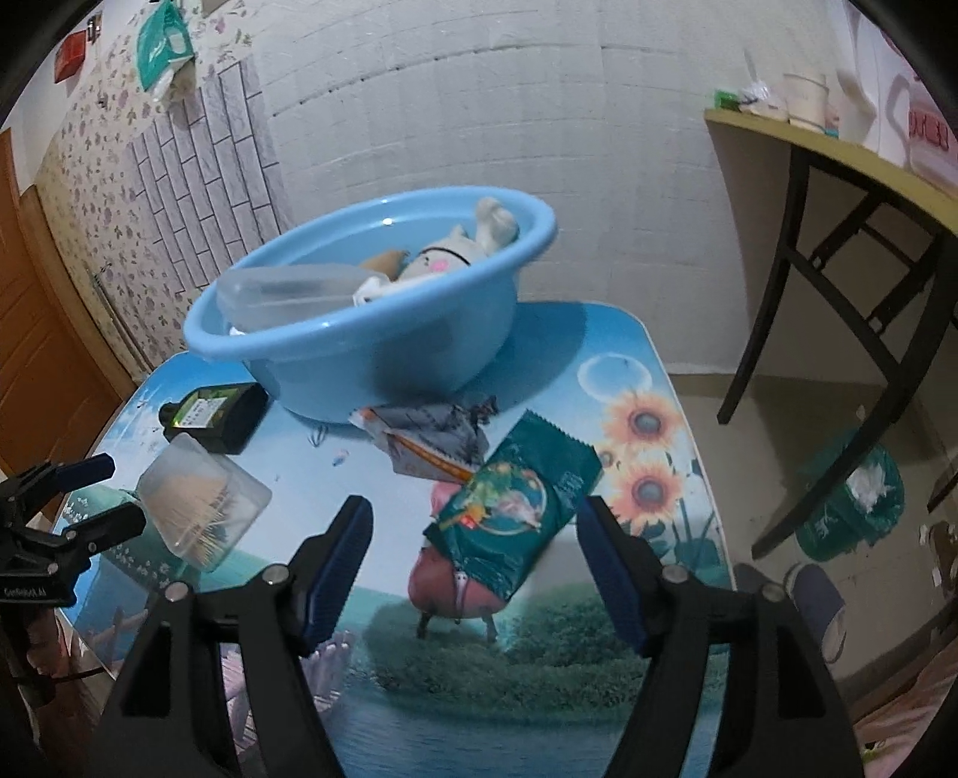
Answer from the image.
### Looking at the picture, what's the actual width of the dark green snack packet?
~1.8 inches

